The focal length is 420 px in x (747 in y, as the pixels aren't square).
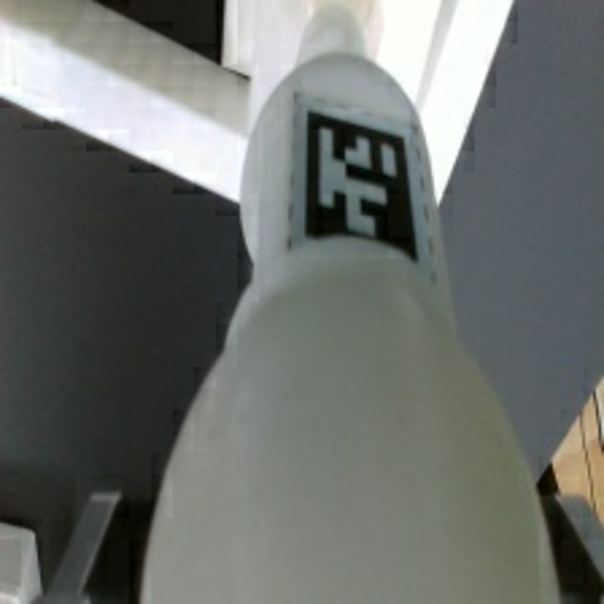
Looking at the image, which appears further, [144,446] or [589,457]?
[589,457]

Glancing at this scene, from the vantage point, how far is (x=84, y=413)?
0.976 ft

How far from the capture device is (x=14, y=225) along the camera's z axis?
9.33 inches

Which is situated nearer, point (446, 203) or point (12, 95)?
point (12, 95)

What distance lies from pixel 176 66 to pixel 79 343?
139 mm

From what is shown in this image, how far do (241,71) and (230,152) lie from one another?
28 millimetres

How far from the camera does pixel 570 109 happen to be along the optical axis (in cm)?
21.5

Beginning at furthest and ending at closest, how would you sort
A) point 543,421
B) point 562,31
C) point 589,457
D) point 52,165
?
point 589,457
point 543,421
point 52,165
point 562,31

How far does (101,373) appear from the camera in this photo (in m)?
0.282

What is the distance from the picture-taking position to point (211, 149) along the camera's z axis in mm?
187

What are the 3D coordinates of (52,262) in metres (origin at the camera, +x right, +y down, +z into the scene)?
(-0.147, -0.011, 0.247)

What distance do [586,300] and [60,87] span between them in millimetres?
292

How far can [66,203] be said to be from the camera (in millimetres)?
232

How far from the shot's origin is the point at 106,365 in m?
0.280

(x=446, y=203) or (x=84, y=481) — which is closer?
(x=446, y=203)

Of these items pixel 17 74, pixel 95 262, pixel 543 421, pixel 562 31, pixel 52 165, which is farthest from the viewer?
pixel 543 421

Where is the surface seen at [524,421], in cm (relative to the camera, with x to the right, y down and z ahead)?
(15.6, 5.0, 30.7)

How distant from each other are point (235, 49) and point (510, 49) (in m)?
0.130

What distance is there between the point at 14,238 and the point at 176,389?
0.105 meters

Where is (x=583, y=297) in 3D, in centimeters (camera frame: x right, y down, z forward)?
(17.0, 0.0, 26.3)

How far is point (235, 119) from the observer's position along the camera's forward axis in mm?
191

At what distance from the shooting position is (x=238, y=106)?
0.643ft

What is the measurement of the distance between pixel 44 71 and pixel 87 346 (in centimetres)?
12.6
